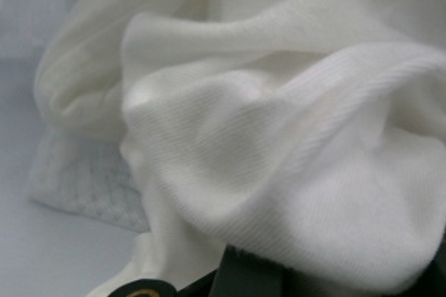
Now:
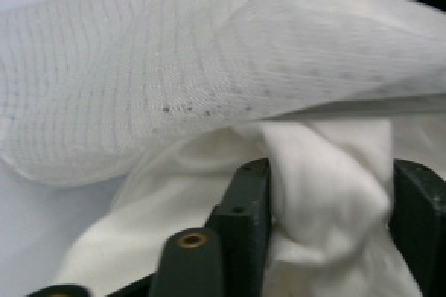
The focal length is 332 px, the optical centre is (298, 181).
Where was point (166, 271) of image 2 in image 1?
on the gripper
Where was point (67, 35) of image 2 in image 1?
out of view
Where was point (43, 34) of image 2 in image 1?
out of view
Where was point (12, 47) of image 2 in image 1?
out of view
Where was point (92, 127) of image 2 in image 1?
out of view
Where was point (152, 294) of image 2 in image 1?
on the gripper
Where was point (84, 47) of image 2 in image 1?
out of view
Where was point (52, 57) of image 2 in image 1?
out of view
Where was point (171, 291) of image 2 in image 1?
on the gripper
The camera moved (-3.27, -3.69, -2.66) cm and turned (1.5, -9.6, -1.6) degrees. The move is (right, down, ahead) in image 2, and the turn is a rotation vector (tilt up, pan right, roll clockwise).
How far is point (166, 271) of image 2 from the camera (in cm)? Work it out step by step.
Match in image 1: it moves with the camera, so can't triangulate
Estimated depth ≈ 6.2 cm
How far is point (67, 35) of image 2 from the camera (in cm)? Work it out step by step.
Match in image 1: out of view, so can't triangulate
Estimated depth ≈ 20.6 cm
